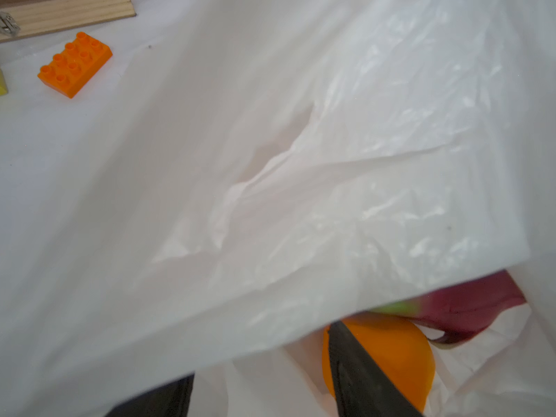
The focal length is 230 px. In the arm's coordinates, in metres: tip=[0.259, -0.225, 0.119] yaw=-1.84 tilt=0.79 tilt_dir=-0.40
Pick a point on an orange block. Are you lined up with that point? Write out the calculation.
Orange block: pixel (73, 65)
Where the gripper would land if lowered straight down: (244, 310)
Gap right in the picture ~ -0.171 m
Gap up in the picture ~ 0.209 m
Picture right, in the arm's axes = (cos(yaw), sin(yaw)) = (cos(-1.84), sin(-1.84)) = (-0.266, -0.964)
Picture up, in the arm's axes = (-sin(yaw), cos(yaw)) = (0.964, -0.266)
Move = gap right * picture right + gap up * picture up = -0.171 * (-0.266, -0.964) + 0.209 * (0.964, -0.266) = (0.247, 0.109) m
Goal = tip + move = (0.259, -0.225) + (0.247, 0.109) = (0.506, -0.116) m
Length of the move = sqrt(0.247**2 + 0.109**2) = 0.270 m
Lined up (within 0.02 m)? 0.270 >= 0.02, so no
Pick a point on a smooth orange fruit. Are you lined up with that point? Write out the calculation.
Smooth orange fruit: pixel (395, 343)
Where the gripper would land if lowered straight down: (244, 310)
Gap right in the picture ~ 0.092 m
Gap up in the picture ~ -0.014 m
Picture right, in the arm's axes = (cos(yaw), sin(yaw)) = (cos(-1.84), sin(-1.84)) = (-0.266, -0.964)
Picture up, in the arm's axes = (-sin(yaw), cos(yaw)) = (0.964, -0.266)
Move = gap right * picture right + gap up * picture up = 0.092 * (-0.266, -0.964) + (-0.014) * (0.964, -0.266) = (-0.038, -0.085) m
Goal = tip + move = (0.259, -0.225) + (-0.038, -0.085) = (0.221, -0.310) m
Length of the move = sqrt((-0.038)**2 + (-0.085)**2) = 0.093 m
Lined up (within 0.02 m)? 0.093 >= 0.02, so no
